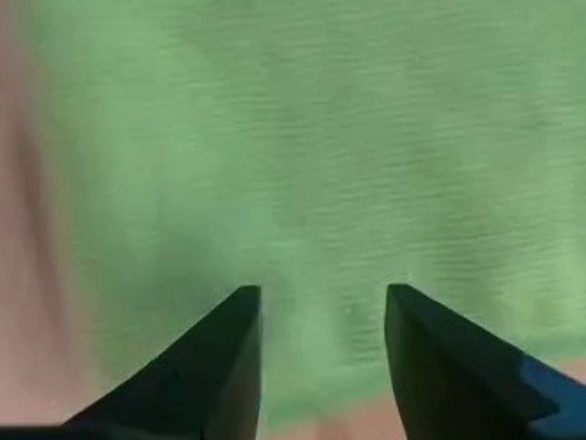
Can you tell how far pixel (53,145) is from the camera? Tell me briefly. Depth: 109 mm.
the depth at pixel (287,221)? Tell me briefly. Looks like 116 mm.
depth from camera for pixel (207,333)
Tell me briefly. About 82 mm from the camera.
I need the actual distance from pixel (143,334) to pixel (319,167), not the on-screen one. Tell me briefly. Approximately 51 mm.
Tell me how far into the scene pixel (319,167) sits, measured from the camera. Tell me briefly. Close to 114 mm.
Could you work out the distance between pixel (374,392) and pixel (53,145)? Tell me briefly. Looks like 86 mm.
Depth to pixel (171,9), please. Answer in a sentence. The camera is 105 mm from pixel (171,9).
